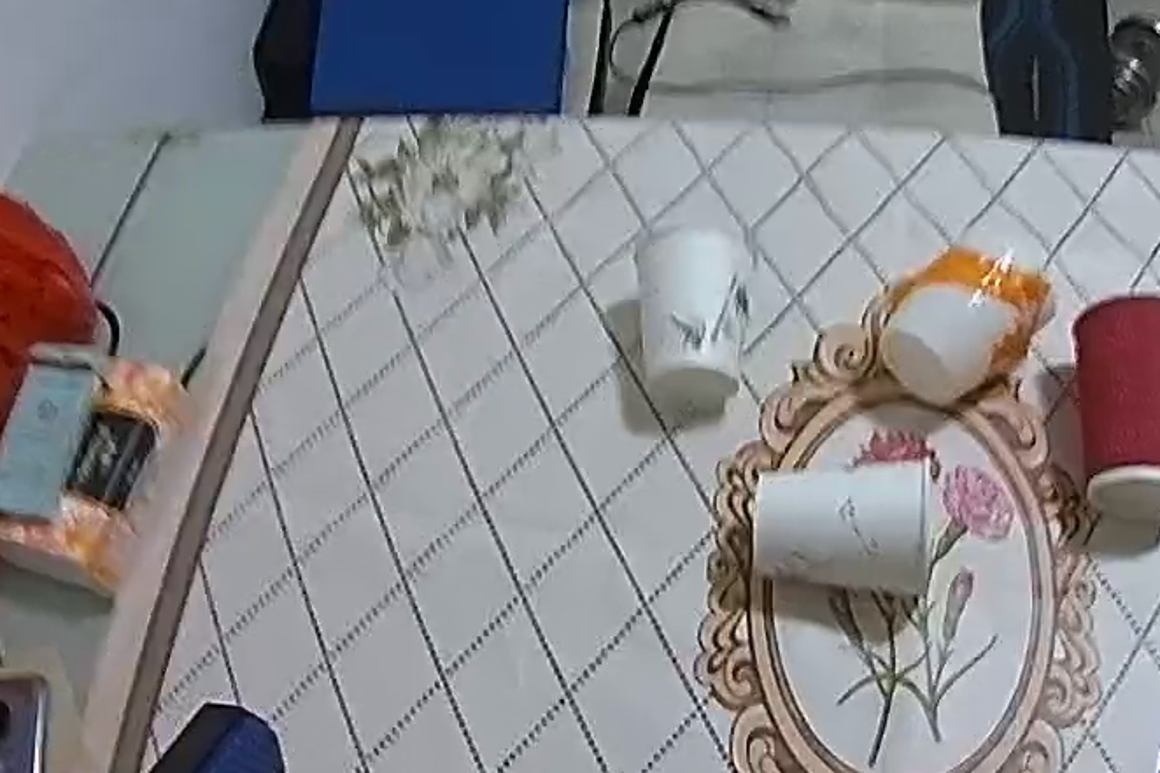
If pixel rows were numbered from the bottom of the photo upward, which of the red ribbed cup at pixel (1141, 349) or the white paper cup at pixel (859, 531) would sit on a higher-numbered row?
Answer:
the red ribbed cup
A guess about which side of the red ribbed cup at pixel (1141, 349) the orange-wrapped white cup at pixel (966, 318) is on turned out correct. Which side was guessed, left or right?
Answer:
left
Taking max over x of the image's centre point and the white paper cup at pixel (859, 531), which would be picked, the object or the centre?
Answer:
the object
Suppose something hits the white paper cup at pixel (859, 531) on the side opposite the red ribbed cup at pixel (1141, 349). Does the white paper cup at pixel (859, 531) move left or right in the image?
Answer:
right
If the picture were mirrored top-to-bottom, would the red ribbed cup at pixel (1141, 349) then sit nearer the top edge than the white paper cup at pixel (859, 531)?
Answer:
no
